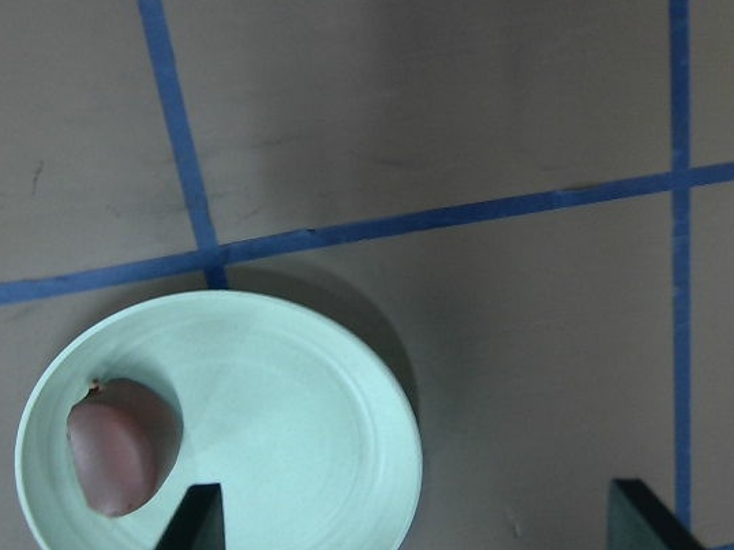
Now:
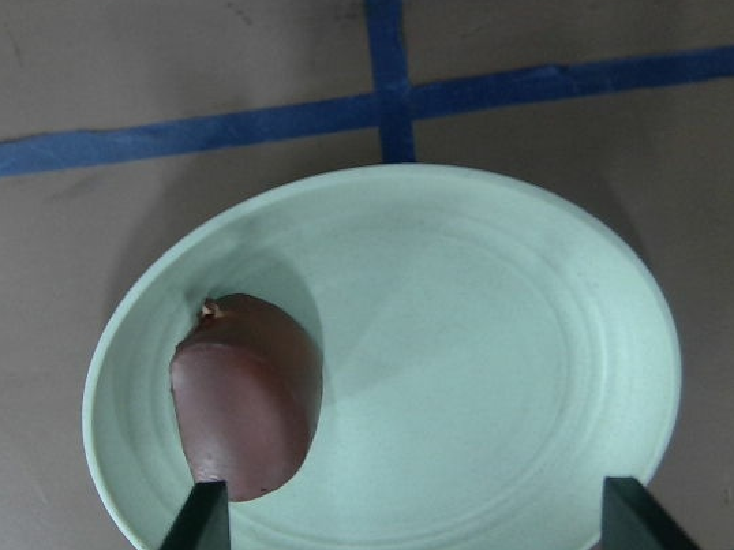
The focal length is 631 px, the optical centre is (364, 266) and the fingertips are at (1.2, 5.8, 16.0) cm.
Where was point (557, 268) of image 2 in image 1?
[329, 354]
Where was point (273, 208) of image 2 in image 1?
[131, 319]
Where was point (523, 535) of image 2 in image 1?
out of view
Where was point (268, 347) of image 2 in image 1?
[133, 407]
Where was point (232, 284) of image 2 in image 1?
[118, 371]
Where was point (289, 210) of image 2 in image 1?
[147, 321]
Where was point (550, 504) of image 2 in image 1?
[364, 534]
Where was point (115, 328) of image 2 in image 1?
[35, 397]
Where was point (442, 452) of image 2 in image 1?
[278, 493]
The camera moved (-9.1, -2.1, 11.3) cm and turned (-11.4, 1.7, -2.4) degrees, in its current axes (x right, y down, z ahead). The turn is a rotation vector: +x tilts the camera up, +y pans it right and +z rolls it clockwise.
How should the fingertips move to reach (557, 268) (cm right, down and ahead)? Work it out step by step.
In image 1: (329, 354)
Lens distortion: small
Corrected for the turn = (329, 354) rotated by (11.4, -1.7, 2.4) degrees = (309, 226)
Shift in x = 309 - 557 = -248 px
Pixels from centre = 309 - 364 = -55 px
Depth = (focal length * move right - pixels from centre * move ahead) / shift = (631 * (-9.1) - (-55) * 11.3) / (-248) = (-5742.1 - (-621.5)) / (-248) = -5120.6 / (-248) = 20.6 cm
Right of the camera = (x - centre x) * depth / focal length = (557 - 364) * 20.6 / 631 = 6.3 cm
Down from the camera = (y - centre y) * depth / focal length = (268 - 266) * 20.6 / 631 = 0.1 cm
Offset = (right, down, depth) - fingertips = (6.3, 0.1, 20.6) - (1.2, 5.8, 16.0) = (5.1, -5.7, 4.6) cm
Would closing now pinch that exact spot? no
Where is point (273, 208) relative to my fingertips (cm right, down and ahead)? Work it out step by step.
In image 1: (131, 319)
Lens distortion: small
Corrected for the turn = (131, 319) rotated by (11.4, -1.7, 2.4) degrees = (109, 183)
Shift in x = 109 - 273 = -164 px
Pixels from centre = 109 - 364 = -255 px
Depth = (focal length * move right - pixels from centre * move ahead) / shift = (631 * (-9.1) - (-255) * 11.3) / (-164) = (-5742.1 - (-2881.5)) / (-164) = -2860.6 / (-164) = 17.4 cm
Right of the camera = (x - centre x) * depth / focal length = (273 - 364) * 17.4 / 631 = -2.5 cm
Down from the camera = (y - centre y) * depth / focal length = (208 - 266) * 17.4 / 631 = -1.6 cm
Offset = (right, down, depth) - fingertips = (-2.5, -1.6, 17.4) - (1.2, 5.8, 16.0) = (-3.7, -7.4, 1.4) cm
Would closing now pinch that exact spot? no
